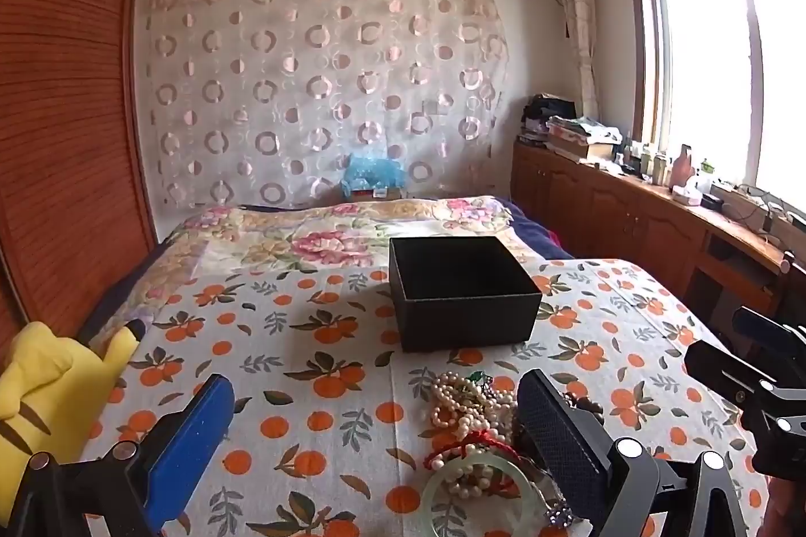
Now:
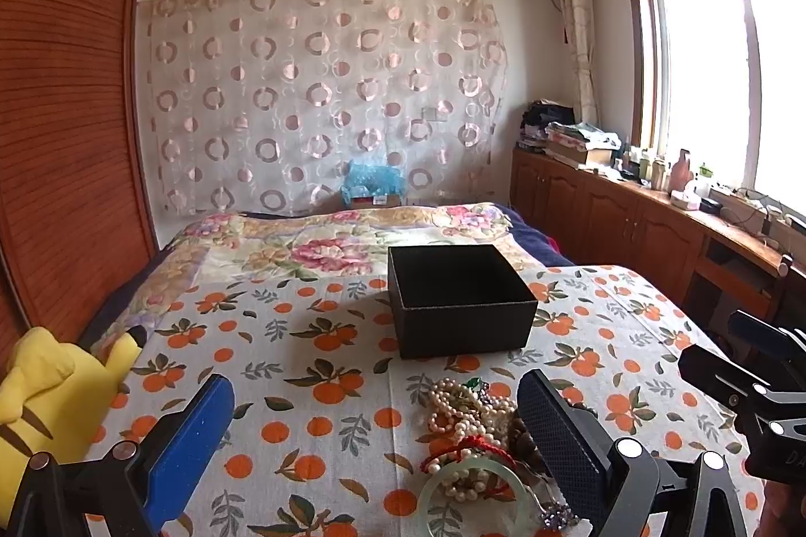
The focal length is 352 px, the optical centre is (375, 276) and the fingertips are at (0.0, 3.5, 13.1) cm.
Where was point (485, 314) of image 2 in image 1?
[488, 306]
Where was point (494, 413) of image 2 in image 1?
[498, 407]
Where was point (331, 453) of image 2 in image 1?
[332, 449]
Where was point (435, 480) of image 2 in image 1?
[438, 477]
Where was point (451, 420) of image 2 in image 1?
[455, 414]
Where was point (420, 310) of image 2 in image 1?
[422, 302]
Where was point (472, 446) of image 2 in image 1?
[476, 441]
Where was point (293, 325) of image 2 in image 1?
[293, 317]
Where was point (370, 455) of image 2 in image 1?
[371, 450]
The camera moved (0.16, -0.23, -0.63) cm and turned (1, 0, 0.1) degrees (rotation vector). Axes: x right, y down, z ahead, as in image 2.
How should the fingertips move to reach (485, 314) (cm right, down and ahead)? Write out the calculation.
Same point in image 1: (488, 306)
Lens distortion: small
Without the rotation = (488, 306) rotated by (-1, 0, -0.1) degrees = (488, 312)
Disparity in x = 488 − 485 = 3 px, too small to triangulate
Depth by eye ≈ 29.7 cm
Right of the camera ≈ 9.6 cm
Down from the camera ≈ 3.4 cm
Offset = (right, down, depth) − fingertips = (9.6, 3.4, 29.7) − (0.0, 3.5, 13.1) = (9.6, -0.1, 16.6) cm
If I closed now, would that point be between the fingertips? no
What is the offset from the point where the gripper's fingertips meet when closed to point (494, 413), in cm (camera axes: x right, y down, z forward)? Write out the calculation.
Same point in image 1: (498, 407)
Lens distortion: too large to triangulate
Depth by eye ≈ 24.6 cm
Right of the camera ≈ 9.2 cm
Down from the camera ≈ 10.6 cm
Offset = (right, down, depth) − fingertips = (9.2, 10.6, 24.6) − (0.0, 3.5, 13.1) = (9.2, 7.1, 11.5) cm
If I closed now, would that point be between the fingertips? no
